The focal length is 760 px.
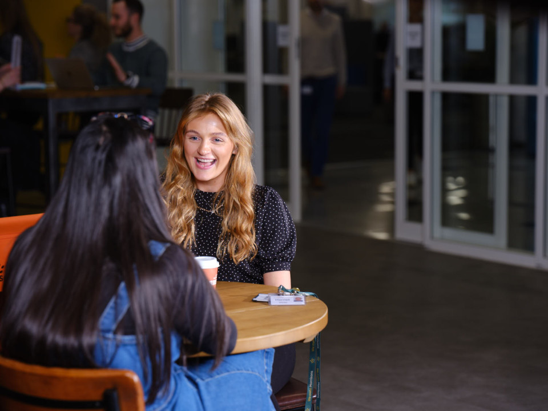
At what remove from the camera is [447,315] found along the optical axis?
3.89 meters

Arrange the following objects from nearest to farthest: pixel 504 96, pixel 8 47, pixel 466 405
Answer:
pixel 466 405, pixel 504 96, pixel 8 47

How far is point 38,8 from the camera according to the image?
25.9ft

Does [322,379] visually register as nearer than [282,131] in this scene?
Yes

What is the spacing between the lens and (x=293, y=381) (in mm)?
2100

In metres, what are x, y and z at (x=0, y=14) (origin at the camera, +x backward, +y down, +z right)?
(-6.52, -1.63, -2.33)

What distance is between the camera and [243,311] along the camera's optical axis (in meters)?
1.83

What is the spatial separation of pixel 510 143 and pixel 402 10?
1.23 meters

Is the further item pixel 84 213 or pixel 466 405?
pixel 466 405

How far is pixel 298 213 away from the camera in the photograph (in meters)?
6.36

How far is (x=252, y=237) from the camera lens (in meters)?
2.23

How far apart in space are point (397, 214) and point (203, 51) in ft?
8.52

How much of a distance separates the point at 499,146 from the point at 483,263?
76 centimetres

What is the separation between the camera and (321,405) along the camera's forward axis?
2.84 meters

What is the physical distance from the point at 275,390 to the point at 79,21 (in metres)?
5.63

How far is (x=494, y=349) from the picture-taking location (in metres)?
3.41

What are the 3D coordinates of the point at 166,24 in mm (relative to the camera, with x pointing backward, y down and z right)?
(-7395, -1753, -1041)

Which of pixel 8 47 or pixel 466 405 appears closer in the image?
pixel 466 405

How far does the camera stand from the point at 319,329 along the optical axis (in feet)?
5.80

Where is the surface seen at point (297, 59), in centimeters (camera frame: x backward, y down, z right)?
(-625, -120, 19)

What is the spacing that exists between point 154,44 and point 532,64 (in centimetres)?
282

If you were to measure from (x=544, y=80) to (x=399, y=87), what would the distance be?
1120 millimetres

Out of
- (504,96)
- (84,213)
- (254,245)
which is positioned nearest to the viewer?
(84,213)
